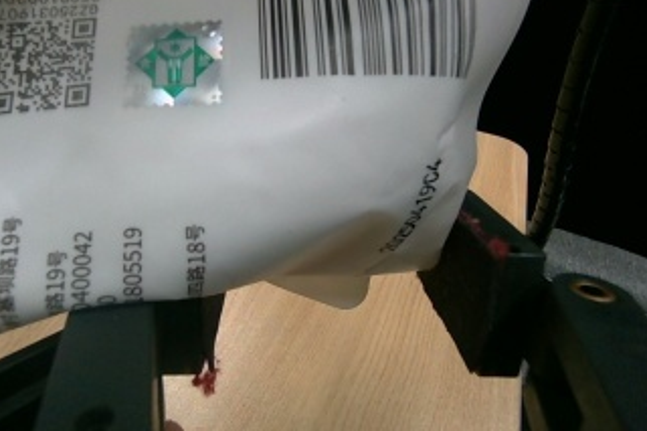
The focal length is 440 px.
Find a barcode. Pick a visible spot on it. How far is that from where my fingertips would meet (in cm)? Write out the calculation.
Where the fingertips would meet: at (321, 213), depth ≈ 11.2 cm
Barcode: at (364, 7), depth ≈ 6.0 cm
Forward = object depth - fingertip depth = 6.0 - 11.2 = -5.2 cm
Right of the fingertips ≈ 0.1 cm
Down from the fingertips ≈ -3.1 cm
Total distance = sqrt(forward^2 + right^2 + down^2) = sqrt((-5.2)^2 + 0.1^2 + (-3.1)^2) = 6.1 cm
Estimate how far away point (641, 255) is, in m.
1.118
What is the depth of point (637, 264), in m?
1.118
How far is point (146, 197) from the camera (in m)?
0.056
